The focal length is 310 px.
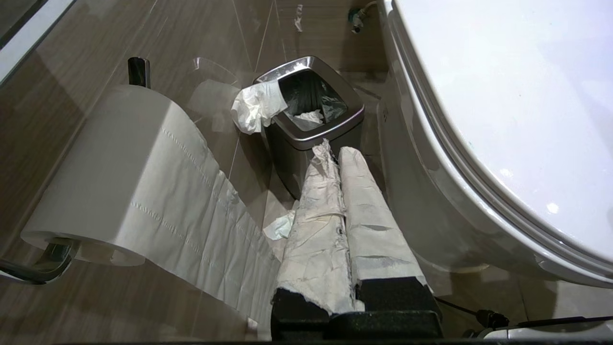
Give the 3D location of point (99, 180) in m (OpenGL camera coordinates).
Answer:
(-0.110, -0.002, -0.164)

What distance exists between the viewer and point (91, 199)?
15.8 cm

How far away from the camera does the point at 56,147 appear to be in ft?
0.72

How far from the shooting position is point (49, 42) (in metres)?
0.21

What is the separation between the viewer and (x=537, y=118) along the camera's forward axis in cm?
36.8

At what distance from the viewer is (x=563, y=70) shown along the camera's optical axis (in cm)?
40.3

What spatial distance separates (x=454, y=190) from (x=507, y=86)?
0.510ft

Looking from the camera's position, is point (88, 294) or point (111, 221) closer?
point (111, 221)

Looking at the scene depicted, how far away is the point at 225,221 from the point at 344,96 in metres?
0.43

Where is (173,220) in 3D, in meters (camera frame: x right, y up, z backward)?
(-0.088, -0.029, -0.205)

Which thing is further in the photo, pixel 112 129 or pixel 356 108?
pixel 356 108

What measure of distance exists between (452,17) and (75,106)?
0.51 metres

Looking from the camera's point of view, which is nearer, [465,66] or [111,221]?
[111,221]

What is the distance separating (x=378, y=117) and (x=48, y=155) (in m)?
0.89

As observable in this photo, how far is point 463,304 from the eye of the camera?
66.3 centimetres

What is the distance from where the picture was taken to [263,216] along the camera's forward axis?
0.82m

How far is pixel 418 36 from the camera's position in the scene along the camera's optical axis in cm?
46.2
